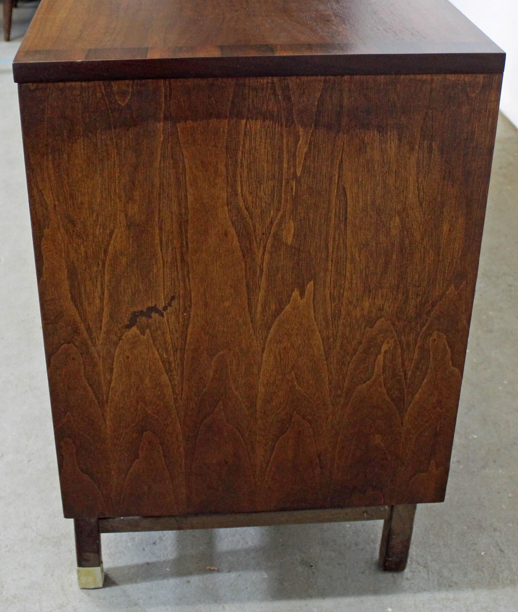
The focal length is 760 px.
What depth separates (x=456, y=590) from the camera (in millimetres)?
1195

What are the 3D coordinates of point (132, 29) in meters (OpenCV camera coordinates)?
(-0.15, -0.33, 0.91)

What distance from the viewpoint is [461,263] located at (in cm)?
93

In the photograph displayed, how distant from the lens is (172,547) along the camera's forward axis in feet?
4.15

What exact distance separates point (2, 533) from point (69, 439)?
0.38m

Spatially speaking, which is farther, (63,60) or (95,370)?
(95,370)

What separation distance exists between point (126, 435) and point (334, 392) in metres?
0.29

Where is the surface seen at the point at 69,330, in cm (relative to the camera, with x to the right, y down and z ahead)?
(-23, 3, 94)

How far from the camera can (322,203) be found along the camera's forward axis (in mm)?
888

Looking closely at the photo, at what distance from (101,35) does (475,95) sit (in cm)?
43

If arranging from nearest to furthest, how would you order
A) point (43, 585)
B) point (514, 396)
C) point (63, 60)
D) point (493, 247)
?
point (63, 60) → point (43, 585) → point (514, 396) → point (493, 247)

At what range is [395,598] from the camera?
118cm

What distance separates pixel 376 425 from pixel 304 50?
51 cm

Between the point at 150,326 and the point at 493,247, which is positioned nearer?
the point at 150,326

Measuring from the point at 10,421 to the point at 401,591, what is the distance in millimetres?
825

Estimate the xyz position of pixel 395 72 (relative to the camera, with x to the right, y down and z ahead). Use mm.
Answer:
(148, -253, 823)

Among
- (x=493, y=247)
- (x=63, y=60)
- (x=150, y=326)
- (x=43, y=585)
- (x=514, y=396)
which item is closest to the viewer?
(x=63, y=60)

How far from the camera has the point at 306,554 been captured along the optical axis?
1253mm

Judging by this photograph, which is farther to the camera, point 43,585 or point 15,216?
point 15,216

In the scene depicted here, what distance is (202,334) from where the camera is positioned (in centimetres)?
96

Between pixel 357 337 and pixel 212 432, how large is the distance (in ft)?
0.78

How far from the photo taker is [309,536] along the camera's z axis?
1.29 metres

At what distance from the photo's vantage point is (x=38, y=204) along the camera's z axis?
858 mm
